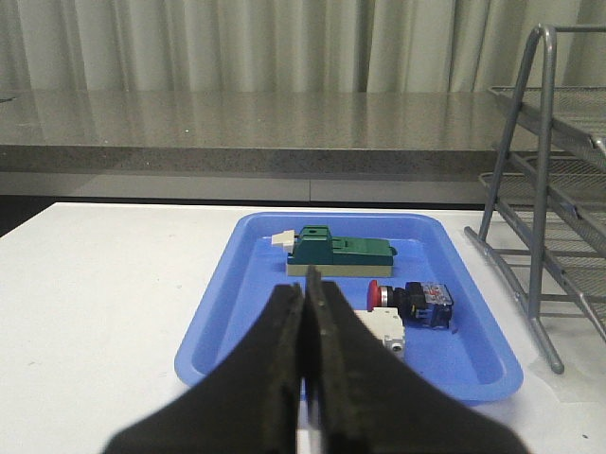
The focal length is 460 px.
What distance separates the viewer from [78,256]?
0.583 metres

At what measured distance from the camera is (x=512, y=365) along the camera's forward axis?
348 mm

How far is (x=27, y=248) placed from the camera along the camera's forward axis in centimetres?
60.2

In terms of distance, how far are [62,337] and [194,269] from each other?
0.158m

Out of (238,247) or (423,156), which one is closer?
(238,247)

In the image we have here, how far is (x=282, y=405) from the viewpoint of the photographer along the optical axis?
2.72 inches

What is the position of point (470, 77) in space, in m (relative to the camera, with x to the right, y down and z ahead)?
(0.409, -0.317, 1.148)

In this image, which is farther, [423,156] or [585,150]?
[423,156]

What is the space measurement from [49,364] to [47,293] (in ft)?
0.420

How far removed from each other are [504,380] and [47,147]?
2.281 ft

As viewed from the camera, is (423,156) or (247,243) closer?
(247,243)

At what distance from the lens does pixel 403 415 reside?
0.062 m

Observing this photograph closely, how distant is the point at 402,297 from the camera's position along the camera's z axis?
1.427 ft

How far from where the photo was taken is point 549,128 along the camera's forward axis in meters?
0.402

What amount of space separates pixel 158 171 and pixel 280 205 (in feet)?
0.650

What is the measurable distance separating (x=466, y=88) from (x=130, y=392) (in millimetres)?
1055

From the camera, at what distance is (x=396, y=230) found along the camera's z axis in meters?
0.615

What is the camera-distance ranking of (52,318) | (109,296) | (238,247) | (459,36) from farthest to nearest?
(459,36), (238,247), (109,296), (52,318)

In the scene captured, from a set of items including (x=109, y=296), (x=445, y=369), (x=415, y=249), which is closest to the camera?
(x=445, y=369)

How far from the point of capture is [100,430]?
13.16 inches

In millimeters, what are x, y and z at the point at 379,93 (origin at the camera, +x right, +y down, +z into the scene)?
(192, -288, 1185)

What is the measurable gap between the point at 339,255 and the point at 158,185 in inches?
14.21

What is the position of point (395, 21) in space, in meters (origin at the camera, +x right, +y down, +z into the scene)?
(0.221, -0.446, 1.127)
